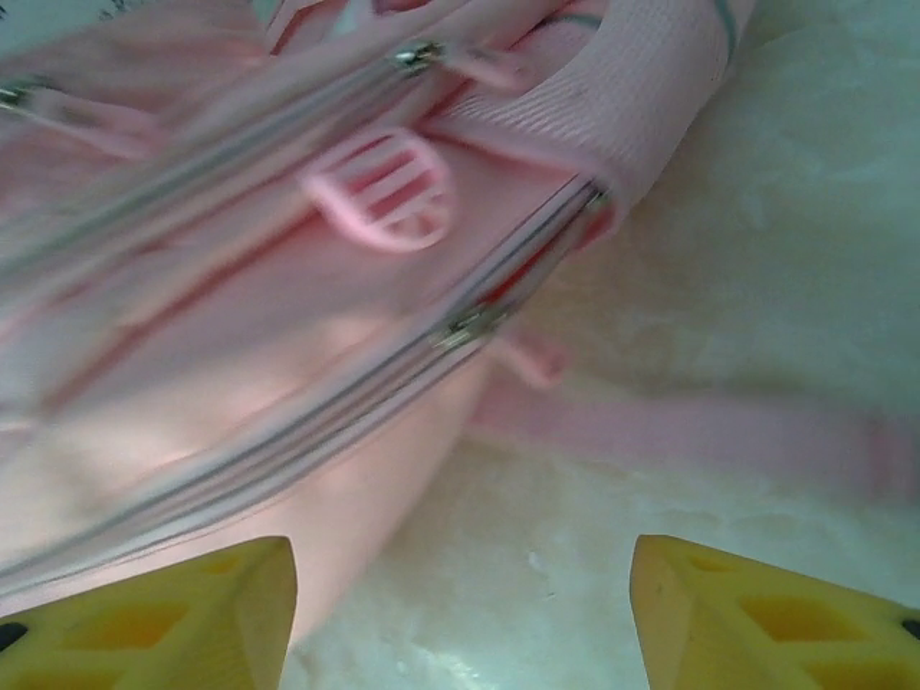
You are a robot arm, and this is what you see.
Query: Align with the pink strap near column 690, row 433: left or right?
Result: It's right for the pink strap near column 690, row 433.
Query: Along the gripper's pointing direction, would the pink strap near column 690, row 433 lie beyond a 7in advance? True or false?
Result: False
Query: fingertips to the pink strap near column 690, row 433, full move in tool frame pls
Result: The gripper should go 3.4in to the right, 1.9in down and 4.2in forward.
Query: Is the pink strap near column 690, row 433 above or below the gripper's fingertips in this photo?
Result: The pink strap near column 690, row 433 appears above the gripper's fingertips in the photo.
